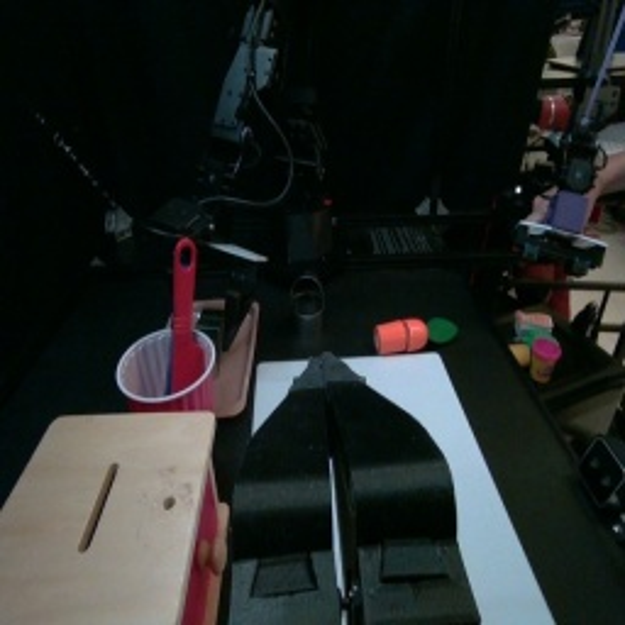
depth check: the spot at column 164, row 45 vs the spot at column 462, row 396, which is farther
The spot at column 164, row 45 is further away.
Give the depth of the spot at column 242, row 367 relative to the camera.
55.8 centimetres.
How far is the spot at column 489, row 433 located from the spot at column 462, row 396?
Best guess: 5.4 centimetres.
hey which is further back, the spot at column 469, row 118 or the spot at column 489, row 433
Farther: the spot at column 469, row 118
